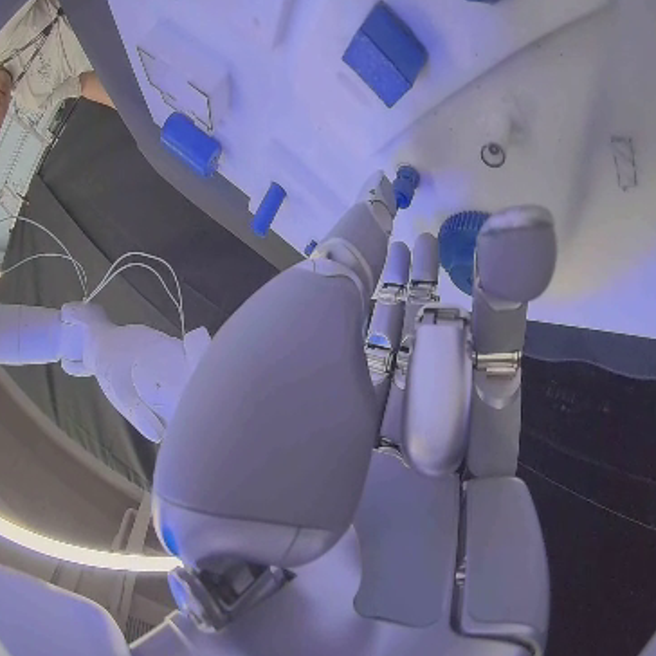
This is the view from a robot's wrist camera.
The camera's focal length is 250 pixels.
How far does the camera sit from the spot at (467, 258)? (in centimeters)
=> 11.8 centimeters.
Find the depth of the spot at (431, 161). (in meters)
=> 0.103 meters.
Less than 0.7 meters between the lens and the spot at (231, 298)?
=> No.
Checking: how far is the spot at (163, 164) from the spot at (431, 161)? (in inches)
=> 24.9 inches.
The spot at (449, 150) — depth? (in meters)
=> 0.091 meters.
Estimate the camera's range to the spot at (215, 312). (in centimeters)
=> 111.8 centimeters.
